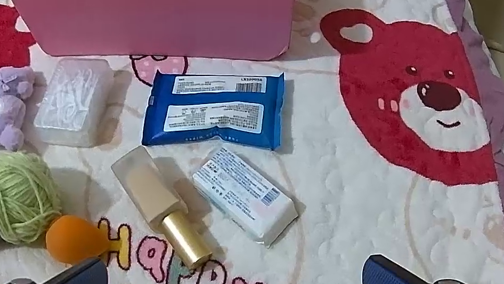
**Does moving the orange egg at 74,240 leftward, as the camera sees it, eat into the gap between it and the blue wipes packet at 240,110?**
no

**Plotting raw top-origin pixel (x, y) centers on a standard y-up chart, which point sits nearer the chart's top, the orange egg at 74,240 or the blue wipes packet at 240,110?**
the orange egg

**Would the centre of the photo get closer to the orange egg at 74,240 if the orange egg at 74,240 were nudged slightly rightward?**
yes

